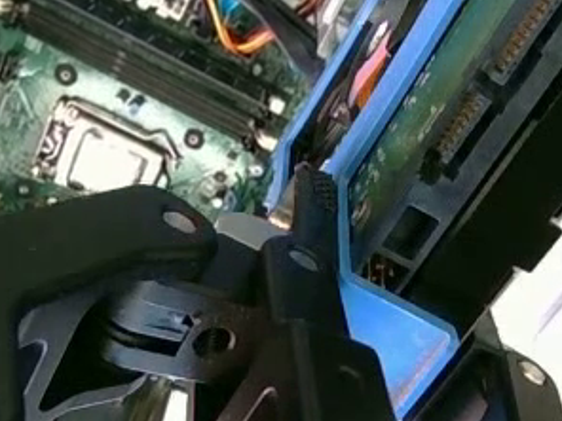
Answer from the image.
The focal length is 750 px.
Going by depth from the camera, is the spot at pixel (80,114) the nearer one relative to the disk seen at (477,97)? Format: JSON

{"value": false}

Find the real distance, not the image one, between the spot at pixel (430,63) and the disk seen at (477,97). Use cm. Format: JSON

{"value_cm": 2.1}

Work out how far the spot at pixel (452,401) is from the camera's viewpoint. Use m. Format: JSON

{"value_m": 0.128}

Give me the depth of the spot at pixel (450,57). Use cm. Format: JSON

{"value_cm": 13.2}

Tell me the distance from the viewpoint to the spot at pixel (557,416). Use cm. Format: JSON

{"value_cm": 11.3}

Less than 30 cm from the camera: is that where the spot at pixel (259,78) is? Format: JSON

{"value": false}

